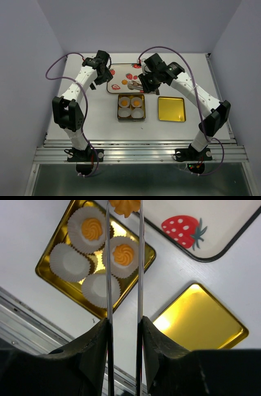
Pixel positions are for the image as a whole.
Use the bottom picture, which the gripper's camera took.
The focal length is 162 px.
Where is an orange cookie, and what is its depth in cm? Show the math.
Pixel: (91, 228)
Opposite edges: (88, 218), (94, 239)
Apparent span = sqrt((94 - 88)**2 + (239 - 218)**2) = 22 px
Real span ~ 4.1 cm
Distance = focal length * real span / apparent span = 162 * 4.1 / 22 = 30.2 cm
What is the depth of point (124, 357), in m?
0.41
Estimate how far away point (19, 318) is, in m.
0.41
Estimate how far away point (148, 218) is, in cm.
30.7
